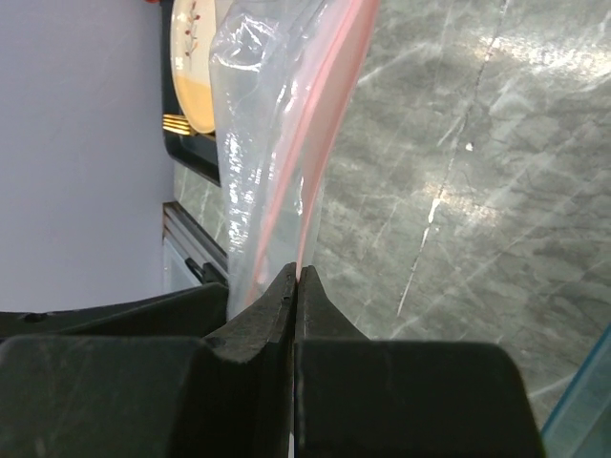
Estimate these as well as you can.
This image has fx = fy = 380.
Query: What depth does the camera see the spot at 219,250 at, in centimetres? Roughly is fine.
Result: 58
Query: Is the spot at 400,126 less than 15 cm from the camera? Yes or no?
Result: No.
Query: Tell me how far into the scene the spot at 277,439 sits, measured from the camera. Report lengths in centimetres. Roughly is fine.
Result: 7
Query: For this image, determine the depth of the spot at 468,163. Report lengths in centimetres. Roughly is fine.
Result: 25
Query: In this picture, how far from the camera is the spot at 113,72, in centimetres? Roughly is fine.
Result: 57
